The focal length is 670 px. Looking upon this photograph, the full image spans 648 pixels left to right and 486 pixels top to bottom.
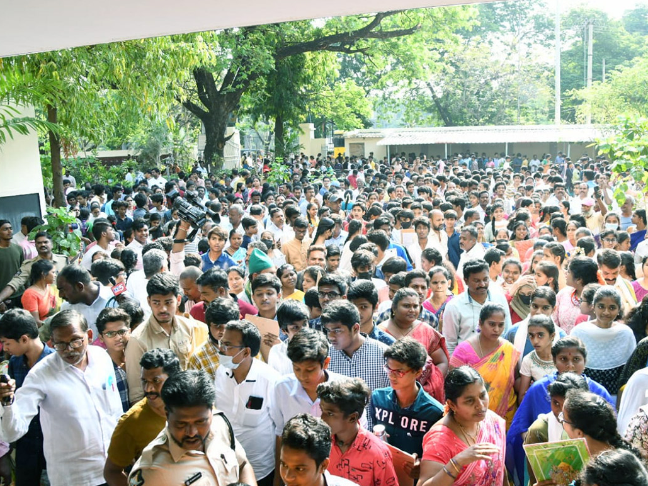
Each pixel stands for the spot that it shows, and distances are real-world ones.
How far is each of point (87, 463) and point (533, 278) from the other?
3.93 meters

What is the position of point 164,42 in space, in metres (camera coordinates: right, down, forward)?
(-2.47, -3.11, 10.42)

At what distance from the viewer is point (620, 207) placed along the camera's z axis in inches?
399

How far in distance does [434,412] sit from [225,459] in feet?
3.73

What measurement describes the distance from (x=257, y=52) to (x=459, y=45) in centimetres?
1104

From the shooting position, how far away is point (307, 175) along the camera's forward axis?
71.6ft

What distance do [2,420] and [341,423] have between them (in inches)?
73.4

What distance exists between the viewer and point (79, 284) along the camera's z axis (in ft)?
16.7

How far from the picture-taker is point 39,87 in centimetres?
879

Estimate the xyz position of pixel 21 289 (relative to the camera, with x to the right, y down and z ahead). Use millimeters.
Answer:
(-3199, 497, 7137)

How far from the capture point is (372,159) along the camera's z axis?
3108 centimetres

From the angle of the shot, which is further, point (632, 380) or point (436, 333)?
point (436, 333)

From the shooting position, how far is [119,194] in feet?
45.5

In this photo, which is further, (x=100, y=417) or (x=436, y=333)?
(x=436, y=333)

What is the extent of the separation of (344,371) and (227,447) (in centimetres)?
123

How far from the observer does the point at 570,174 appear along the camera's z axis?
76.7ft

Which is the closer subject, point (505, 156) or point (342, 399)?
point (342, 399)

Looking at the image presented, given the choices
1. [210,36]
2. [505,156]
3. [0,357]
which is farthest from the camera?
[505,156]

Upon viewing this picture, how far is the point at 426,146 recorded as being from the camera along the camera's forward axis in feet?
115

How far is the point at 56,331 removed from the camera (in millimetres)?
3702

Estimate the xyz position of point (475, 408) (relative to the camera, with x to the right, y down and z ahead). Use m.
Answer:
(0.71, 0.77, 3.09)

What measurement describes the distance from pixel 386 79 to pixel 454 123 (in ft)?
53.4

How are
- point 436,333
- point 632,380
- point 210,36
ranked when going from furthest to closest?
point 210,36, point 436,333, point 632,380
